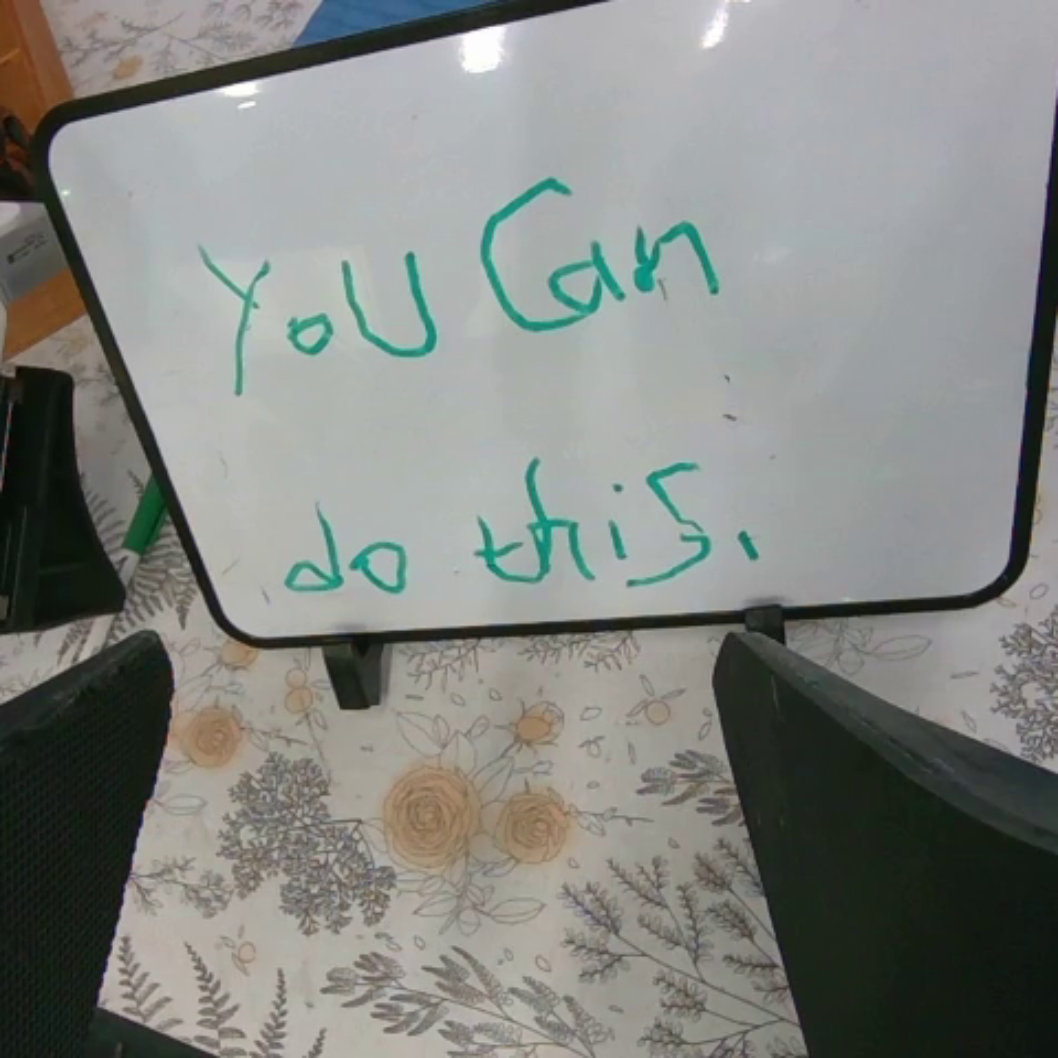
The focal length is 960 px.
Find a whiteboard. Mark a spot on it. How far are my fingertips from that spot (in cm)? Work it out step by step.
Where the fingertips would meet: at (446, 657), depth ≈ 14.9 cm
Whiteboard: at (569, 285), depth ≈ 29.0 cm
Forward = object depth - fingertip depth = 29.0 - 14.9 = 14.1 cm
Right of the fingertips ≈ 3.7 cm
Down from the fingertips ≈ -9.6 cm
Distance = √(forward² + right² + down²) = √(14.1² + 3.7² + (-9.6)²) = 17.5 cm
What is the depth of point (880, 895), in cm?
9.5
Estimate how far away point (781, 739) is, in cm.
12.3
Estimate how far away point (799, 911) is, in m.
0.12
